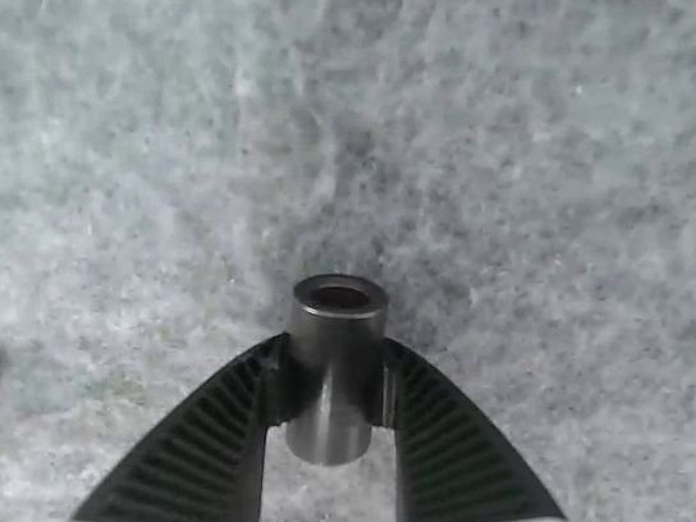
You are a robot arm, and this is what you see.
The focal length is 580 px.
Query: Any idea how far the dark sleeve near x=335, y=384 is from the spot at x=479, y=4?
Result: 74 mm
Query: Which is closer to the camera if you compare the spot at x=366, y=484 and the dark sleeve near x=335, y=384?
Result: the dark sleeve near x=335, y=384
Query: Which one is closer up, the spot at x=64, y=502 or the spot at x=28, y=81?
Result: the spot at x=28, y=81
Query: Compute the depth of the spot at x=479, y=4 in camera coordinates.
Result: 102 mm
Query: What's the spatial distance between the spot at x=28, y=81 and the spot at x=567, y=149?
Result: 104 mm
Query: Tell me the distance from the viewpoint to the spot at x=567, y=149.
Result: 111 mm
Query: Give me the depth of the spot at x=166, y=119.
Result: 113 mm
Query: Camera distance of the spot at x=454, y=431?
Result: 98 mm
